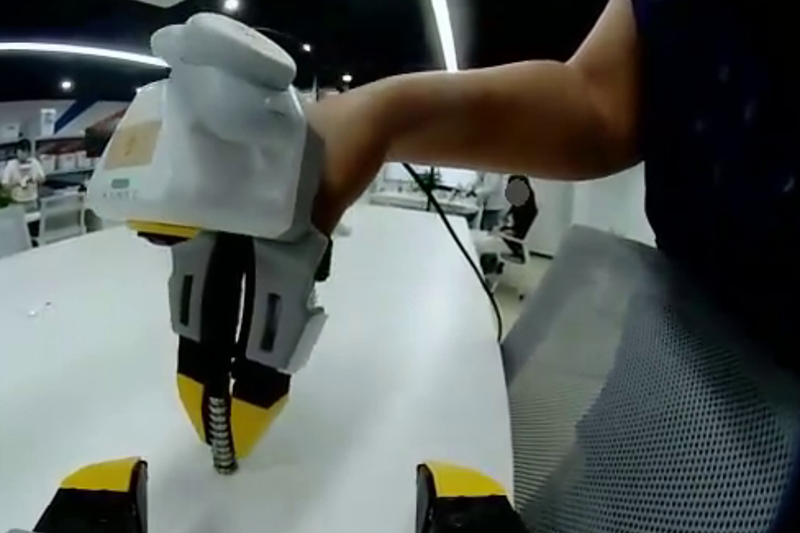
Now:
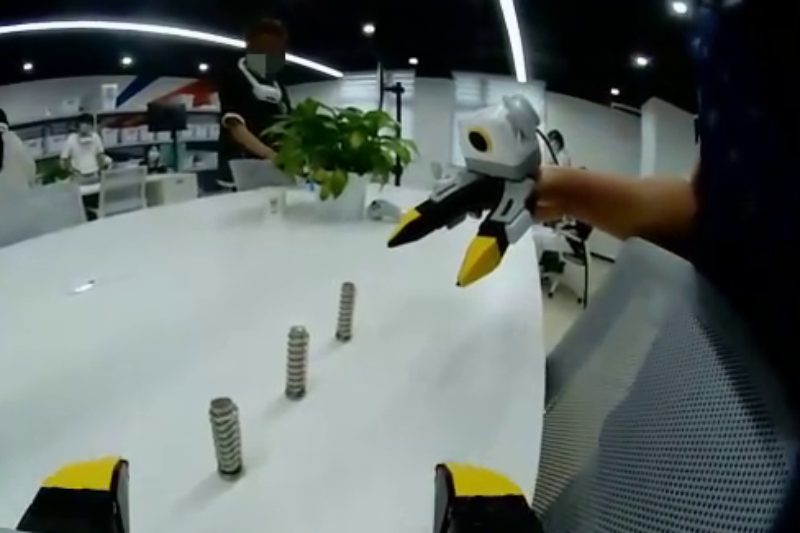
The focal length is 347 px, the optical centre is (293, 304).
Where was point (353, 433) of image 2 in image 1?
[334, 427]
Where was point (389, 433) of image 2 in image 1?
[368, 424]
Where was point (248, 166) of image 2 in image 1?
hidden
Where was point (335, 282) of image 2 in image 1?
hidden
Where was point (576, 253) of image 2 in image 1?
[514, 253]
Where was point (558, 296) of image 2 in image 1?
[499, 295]
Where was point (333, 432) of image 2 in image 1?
[315, 428]
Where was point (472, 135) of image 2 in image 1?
hidden
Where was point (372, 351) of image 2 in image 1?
[338, 354]
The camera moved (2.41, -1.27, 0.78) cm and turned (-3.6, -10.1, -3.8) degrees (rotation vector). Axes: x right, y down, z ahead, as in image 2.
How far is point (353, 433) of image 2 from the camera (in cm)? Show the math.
In image 1: (334, 427)
Lens distortion: too large to triangulate
Estimated depth ≈ 22.7 cm
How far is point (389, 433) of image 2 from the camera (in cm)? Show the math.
In image 1: (368, 424)
Lens distortion: too large to triangulate
Estimated depth ≈ 22.5 cm
